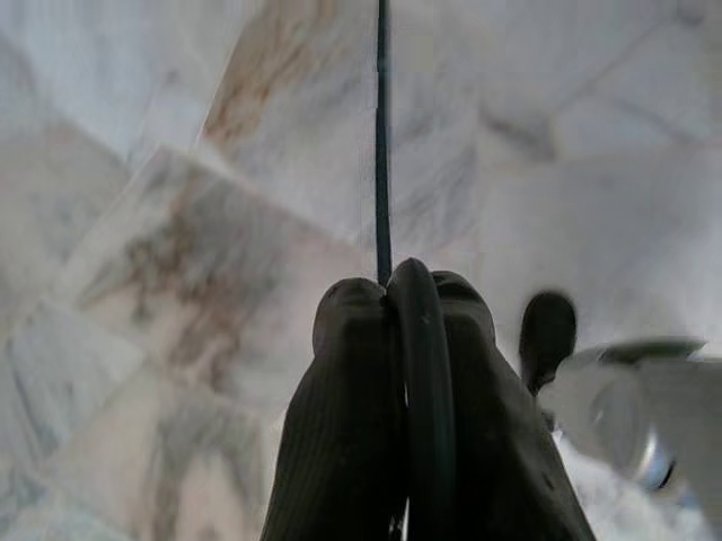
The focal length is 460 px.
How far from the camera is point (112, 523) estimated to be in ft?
2.51

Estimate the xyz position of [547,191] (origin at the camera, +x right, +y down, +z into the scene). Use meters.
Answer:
(0.248, -0.106, 0.624)

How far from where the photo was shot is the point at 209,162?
2.275ft

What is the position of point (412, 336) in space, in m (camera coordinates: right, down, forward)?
(0.007, 0.010, 0.068)

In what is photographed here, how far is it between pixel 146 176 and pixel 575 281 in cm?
65.4

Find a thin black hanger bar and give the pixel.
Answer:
(381, 135)

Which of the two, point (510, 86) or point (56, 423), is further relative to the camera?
point (56, 423)

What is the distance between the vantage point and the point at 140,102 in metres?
0.71

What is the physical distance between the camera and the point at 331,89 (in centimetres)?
66.2

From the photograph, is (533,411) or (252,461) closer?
(533,411)

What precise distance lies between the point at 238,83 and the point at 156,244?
0.28 metres

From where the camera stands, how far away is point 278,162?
2.225 feet

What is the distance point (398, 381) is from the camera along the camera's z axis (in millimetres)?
67

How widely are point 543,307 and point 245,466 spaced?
0.51m

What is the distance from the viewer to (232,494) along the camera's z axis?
28.52 inches

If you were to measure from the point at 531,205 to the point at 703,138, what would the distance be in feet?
0.76

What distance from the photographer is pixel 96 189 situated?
0.72 meters
